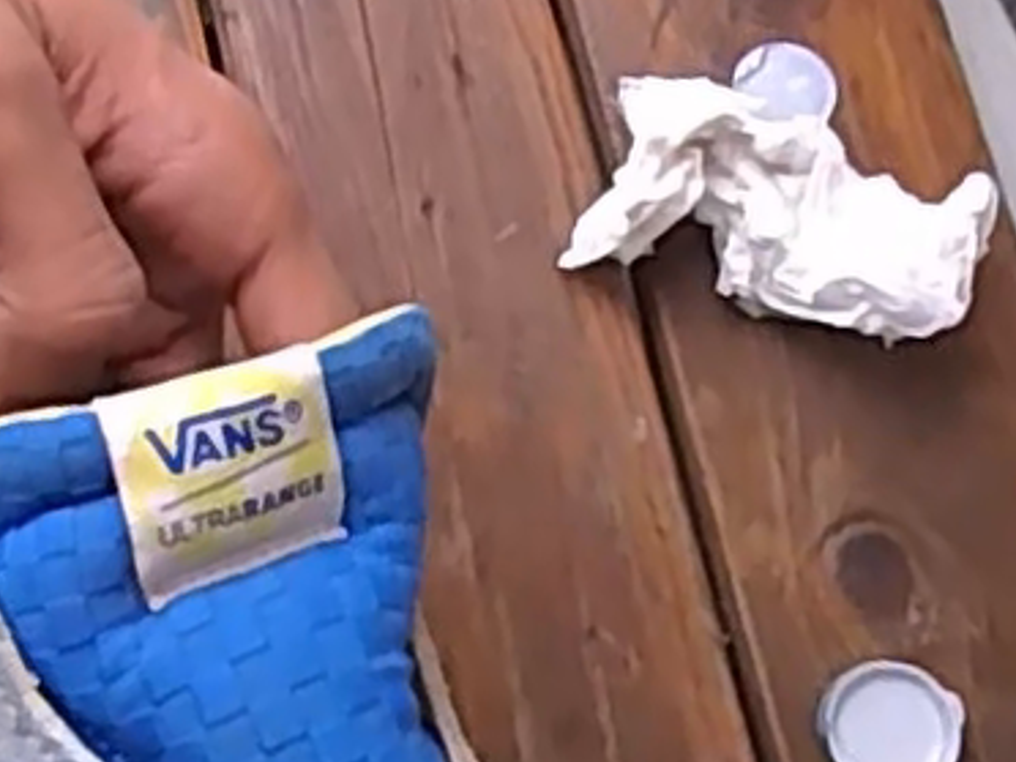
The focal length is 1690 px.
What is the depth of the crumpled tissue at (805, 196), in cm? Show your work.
Edge pixels: (616, 168), (985, 257)
Physical size ≈ 9.5 cm
Size in pixels = √((985 − 616)² + (257 − 168)²) = 380 px
Depth = focal length × physical size ÷ size in pixels = 1690 × 9.5 ÷ 380 = 42.2 cm
